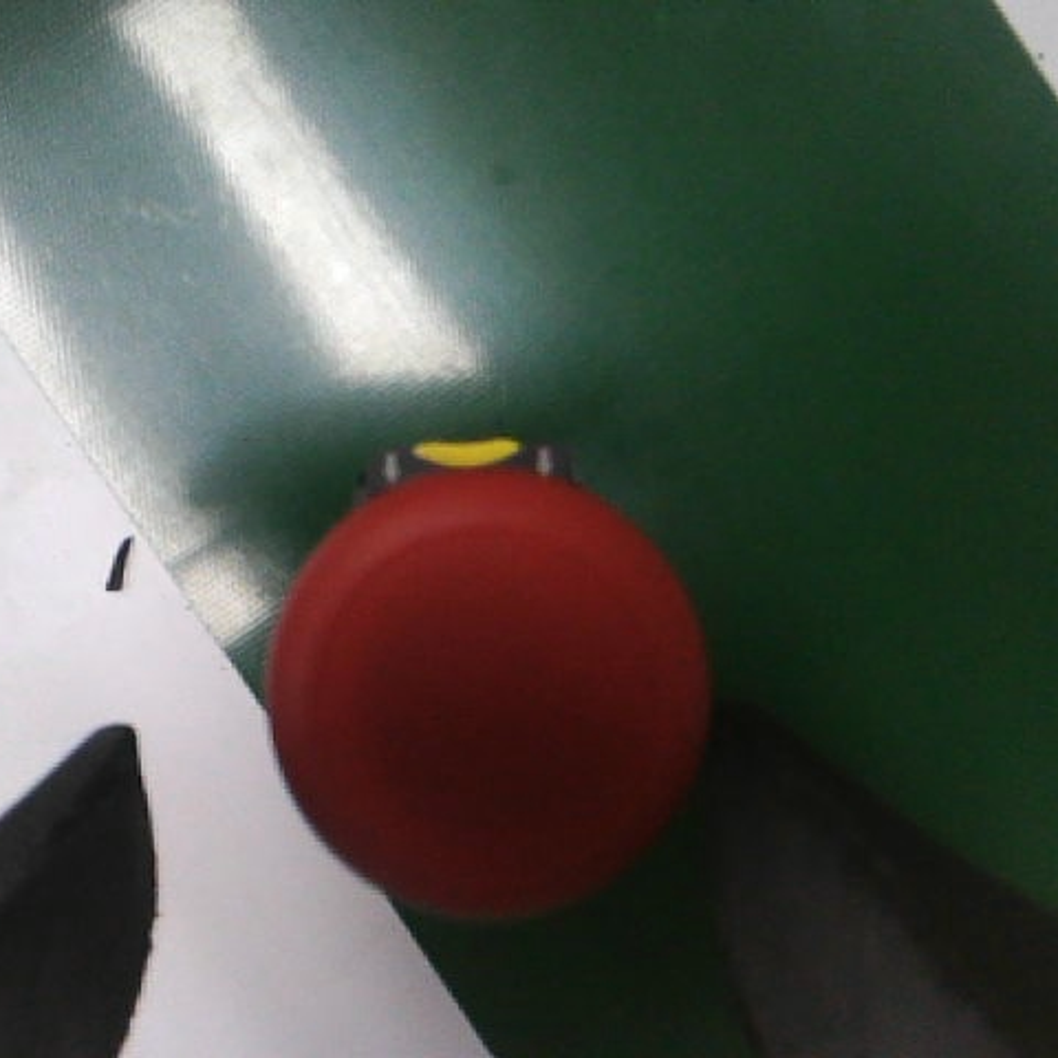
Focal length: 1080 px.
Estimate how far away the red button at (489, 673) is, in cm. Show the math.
True size ≈ 4.5 cm
Edge pixels: (489, 470), (489, 915)
Size in the image = 915 - 470 = 445 px
Distance from the camera = focal length × true size / size in the image = 1080 × 4.5 / 445 = 10.9 cm
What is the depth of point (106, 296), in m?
0.164
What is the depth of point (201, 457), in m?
0.165
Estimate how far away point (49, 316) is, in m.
0.164
